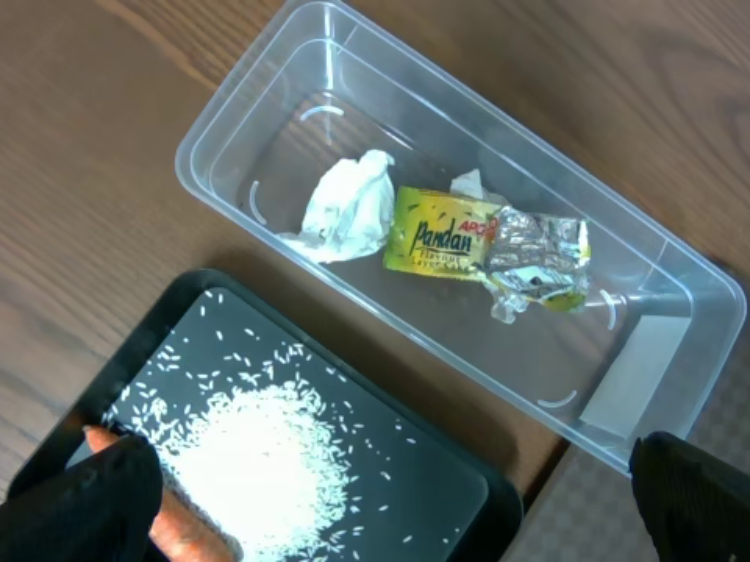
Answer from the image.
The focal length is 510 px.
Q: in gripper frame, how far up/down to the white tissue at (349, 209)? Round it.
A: down by 3 cm
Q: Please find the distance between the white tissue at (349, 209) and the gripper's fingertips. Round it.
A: 24 cm
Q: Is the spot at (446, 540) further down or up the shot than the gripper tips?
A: down
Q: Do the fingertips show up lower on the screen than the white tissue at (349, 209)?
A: yes
